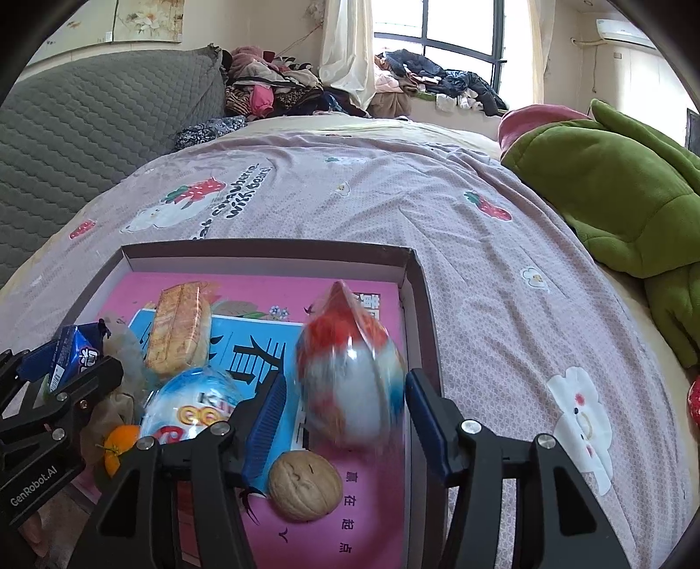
What is the distance between the camera and the spot at 458,193, in cm? Roughly is fine. Answer: ~34 cm.
closest to cam between the spot at 248,195 and the spot at 491,120? Answer: The spot at 248,195.
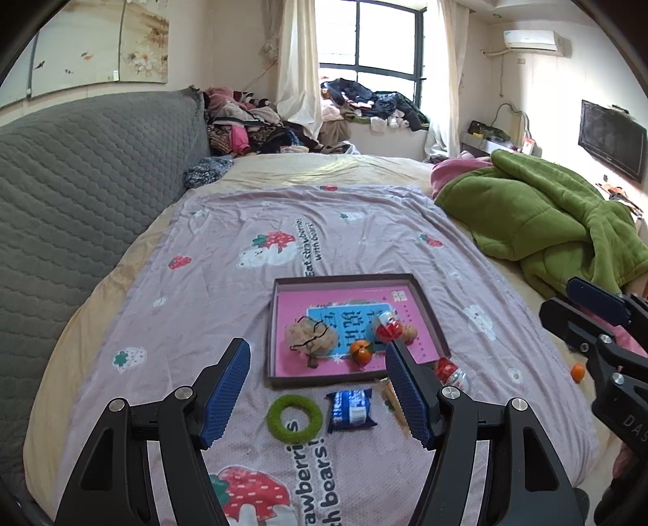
What is the distance between the camera and the spot at 328,485, in cm? Roughly is fine. Answer: ~23 cm.
closest to cam between the spot at 394,464 and the spot at 295,332? Answer: The spot at 394,464.
